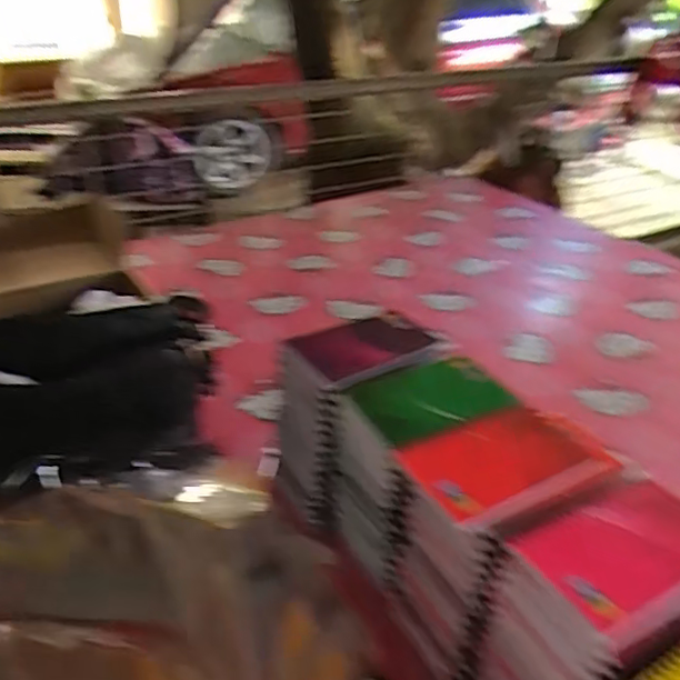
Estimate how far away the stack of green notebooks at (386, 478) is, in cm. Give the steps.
Endpoints: (389, 372), (389, 589)
Physical size ≈ 19.6 cm
Apparent size = 589 − 372 = 217 px
Focal length ≈ 670 px
Depth = focal length × physical size / apparent size = 670 × 19.6 / 217 = 60.5 cm
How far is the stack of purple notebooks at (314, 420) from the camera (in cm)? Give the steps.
Endpoints: (422, 327), (301, 520)
Physical size ≈ 22.9 cm
Apparent size = √((422 − 301)² + (520 − 327)²) = 228 px
Depth = focal length × physical size / apparent size = 670 × 22.9 / 228 = 67.3 cm
